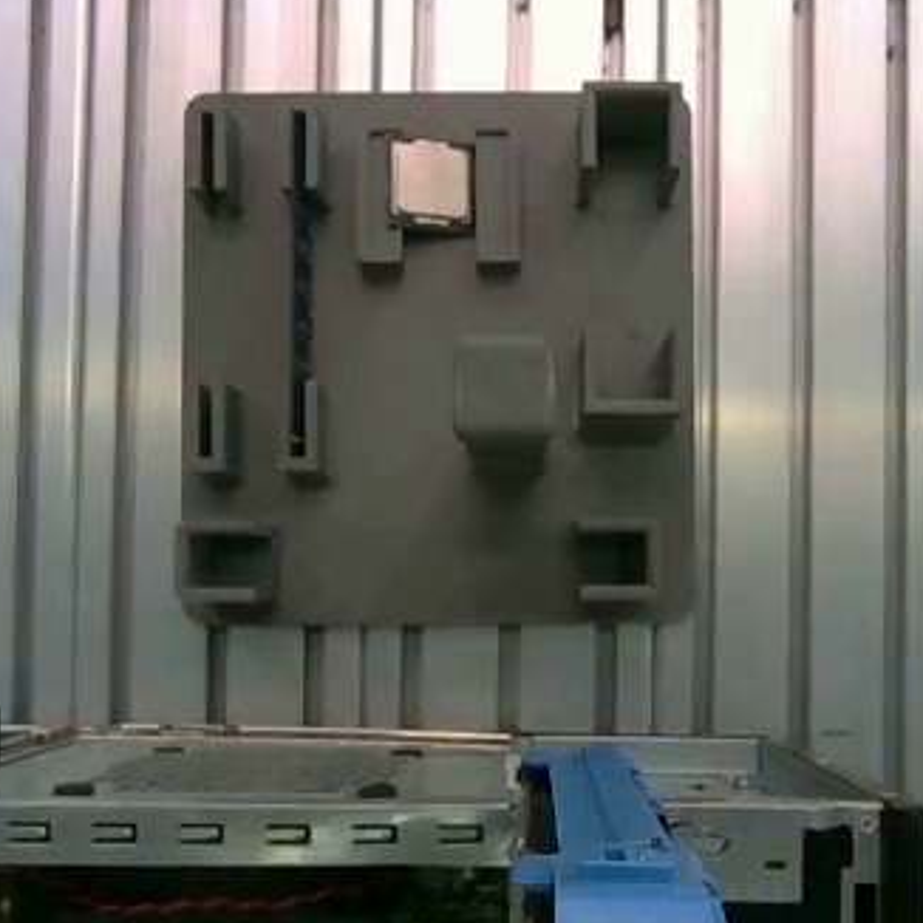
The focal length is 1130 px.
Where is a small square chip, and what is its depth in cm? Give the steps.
Pixel: (426, 179)
Endpoints: (430, 142), (430, 225)
Size in the image = 225 - 142 = 83 px
Real size ~ 3.3 cm
Distance = focal length * real size / size in the image = 1130 * 3.3 / 83 = 44.9 cm
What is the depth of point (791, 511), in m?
0.469
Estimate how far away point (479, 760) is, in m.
0.374
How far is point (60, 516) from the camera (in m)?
0.460
